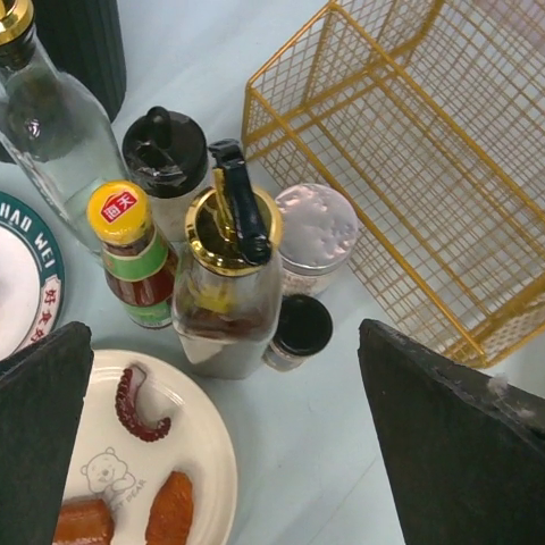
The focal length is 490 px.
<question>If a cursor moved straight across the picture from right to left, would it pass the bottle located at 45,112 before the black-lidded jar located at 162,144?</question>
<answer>no</answer>
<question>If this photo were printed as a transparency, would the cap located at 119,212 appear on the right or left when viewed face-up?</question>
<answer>left</answer>
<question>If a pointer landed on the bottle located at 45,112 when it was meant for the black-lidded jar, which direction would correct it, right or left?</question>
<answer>right</answer>
